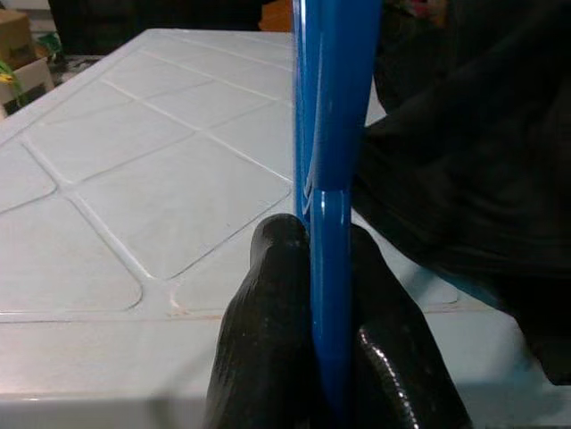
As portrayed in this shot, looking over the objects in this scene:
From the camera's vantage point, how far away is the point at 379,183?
0.22 meters

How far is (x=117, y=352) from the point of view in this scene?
13.1 centimetres

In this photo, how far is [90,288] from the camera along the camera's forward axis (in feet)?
0.51

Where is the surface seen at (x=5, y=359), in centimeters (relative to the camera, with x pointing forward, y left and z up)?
(12.5, 9.8, -5.1)

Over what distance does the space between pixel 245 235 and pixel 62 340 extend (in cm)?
9.3

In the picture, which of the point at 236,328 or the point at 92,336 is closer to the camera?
the point at 236,328

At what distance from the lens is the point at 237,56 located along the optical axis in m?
0.55

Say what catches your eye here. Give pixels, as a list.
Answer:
- blue hanger (335, 134)

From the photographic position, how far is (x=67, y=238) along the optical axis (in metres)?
0.18

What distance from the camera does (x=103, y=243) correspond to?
18.0 centimetres

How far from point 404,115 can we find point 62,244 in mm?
212

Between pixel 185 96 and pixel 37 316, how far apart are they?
0.29 m

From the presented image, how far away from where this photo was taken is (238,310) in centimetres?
6.4

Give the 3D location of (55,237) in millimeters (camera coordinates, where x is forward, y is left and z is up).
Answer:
(181, 118, -12)

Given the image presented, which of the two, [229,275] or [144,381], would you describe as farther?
[229,275]

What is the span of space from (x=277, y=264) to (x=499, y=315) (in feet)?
0.45

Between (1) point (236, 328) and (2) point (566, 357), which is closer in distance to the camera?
(1) point (236, 328)

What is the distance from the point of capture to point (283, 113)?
0.35 m
